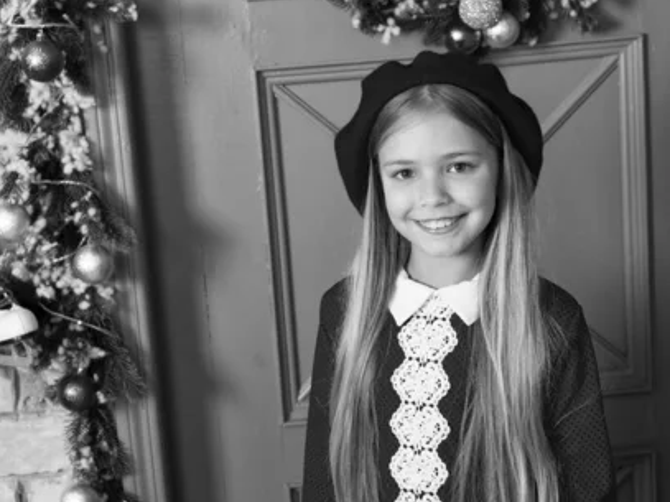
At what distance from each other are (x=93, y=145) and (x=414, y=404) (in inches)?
28.7

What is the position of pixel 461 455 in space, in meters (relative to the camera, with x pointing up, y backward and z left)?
(-0.29, -1.46, -0.18)

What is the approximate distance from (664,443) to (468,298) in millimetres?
811

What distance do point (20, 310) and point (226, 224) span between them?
1.52ft

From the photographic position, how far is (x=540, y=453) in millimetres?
1440

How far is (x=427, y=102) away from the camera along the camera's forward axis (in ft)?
4.68

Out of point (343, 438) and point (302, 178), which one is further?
point (302, 178)

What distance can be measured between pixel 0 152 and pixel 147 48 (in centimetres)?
34

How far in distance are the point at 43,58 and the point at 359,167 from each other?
20.9 inches

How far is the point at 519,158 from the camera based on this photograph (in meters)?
1.48

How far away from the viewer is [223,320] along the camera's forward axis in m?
1.97

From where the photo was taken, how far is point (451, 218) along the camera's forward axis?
1434mm

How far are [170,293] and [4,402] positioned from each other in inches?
14.5

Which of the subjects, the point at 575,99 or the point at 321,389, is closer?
the point at 321,389

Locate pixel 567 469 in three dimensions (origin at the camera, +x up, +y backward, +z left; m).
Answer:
(-0.32, -1.47, -0.33)

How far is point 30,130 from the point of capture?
1.74 m

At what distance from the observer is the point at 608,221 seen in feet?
6.55

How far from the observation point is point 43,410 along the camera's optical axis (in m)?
1.82

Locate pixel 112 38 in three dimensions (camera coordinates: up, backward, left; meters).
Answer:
(0.37, -1.76, 0.39)

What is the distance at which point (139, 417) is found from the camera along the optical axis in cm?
186

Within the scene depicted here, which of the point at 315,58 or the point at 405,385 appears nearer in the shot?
the point at 405,385
